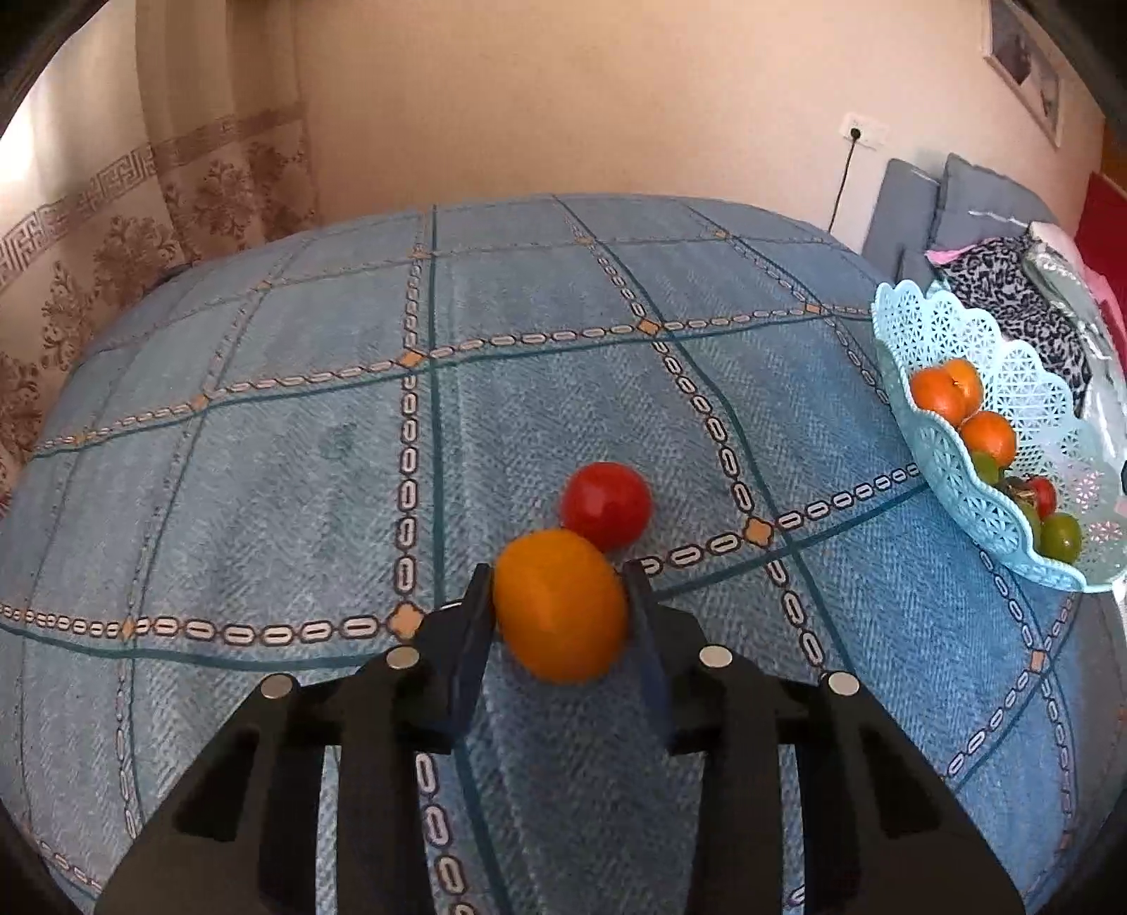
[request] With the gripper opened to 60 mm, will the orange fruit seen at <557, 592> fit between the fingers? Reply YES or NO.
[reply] YES.
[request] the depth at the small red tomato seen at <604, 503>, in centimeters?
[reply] Looks like 12.9 cm.
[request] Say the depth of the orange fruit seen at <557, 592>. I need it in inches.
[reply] It's 4.0 in away.
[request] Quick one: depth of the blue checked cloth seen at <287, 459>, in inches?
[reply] Looks like 6.2 in.
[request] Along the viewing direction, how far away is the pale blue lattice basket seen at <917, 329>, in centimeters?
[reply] Estimated at 19.3 cm.
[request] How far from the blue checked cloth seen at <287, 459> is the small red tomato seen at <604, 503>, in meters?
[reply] Close to 0.132 m.
